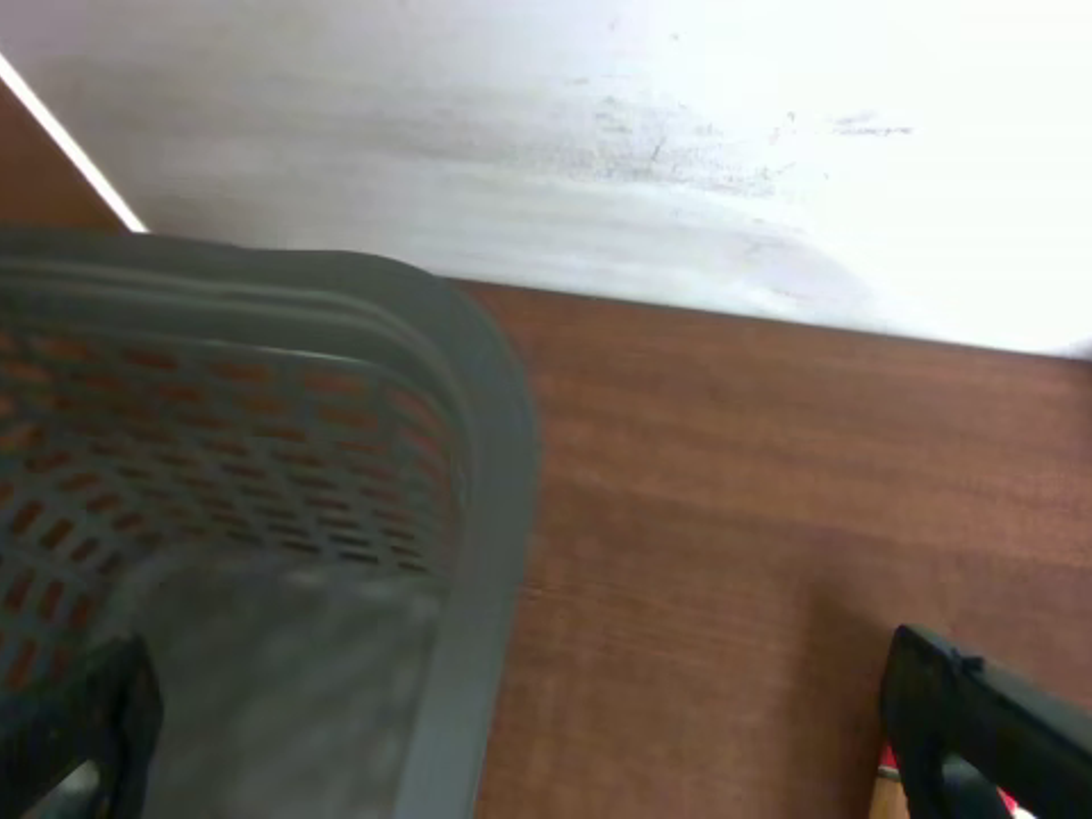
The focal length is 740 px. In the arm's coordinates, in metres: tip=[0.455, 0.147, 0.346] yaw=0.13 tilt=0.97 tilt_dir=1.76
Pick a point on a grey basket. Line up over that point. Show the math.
Grey basket: at (96, 406)
Going straight down, the gripper lands at: (574, 789)
Error right in the picture ≈ -0.194 m
Error up in the picture ≈ 0.136 m
Picture right, in the arm's axes = (cos(yaw), sin(yaw)) = (cos(0.13), sin(0.13)) = (0.992, 0.130)
Picture up, in the arm's axes = (-sin(yaw), cos(yaw)) = (-0.130, 0.992)
Move = error right · picture right + error up · picture up = -0.194 · (0.992, 0.130) + 0.136 · (-0.130, 0.992) = (-0.210, 0.110) m
Goal = tip + move = (0.455, 0.147) + (-0.210, 0.110) = (0.245, 0.257) m
Distance to move = √((-0.210)² + 0.110²) = 0.237 m
Already lined up (within 0.02 m)? 0.237 ≥ 0.02, so no
